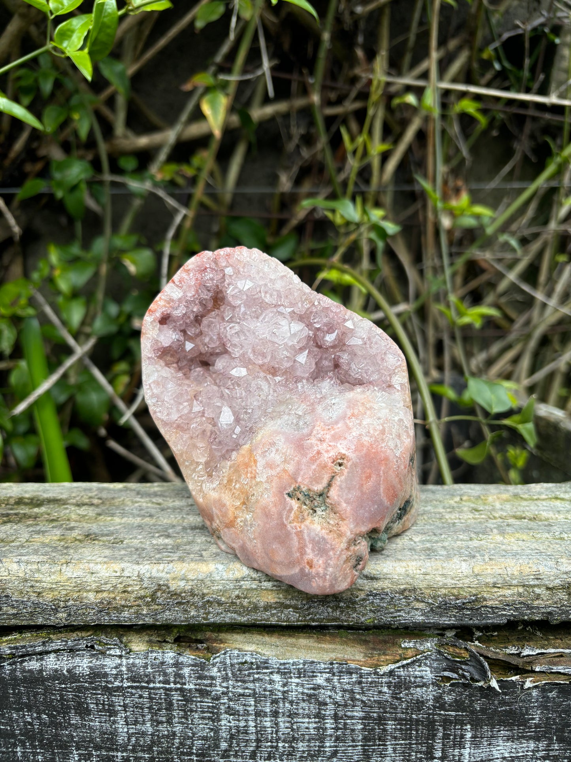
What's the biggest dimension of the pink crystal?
4.8 inches.
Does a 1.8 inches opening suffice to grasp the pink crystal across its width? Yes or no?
No.
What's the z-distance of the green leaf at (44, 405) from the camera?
15.3 inches.
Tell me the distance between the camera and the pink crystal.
10.7 inches.
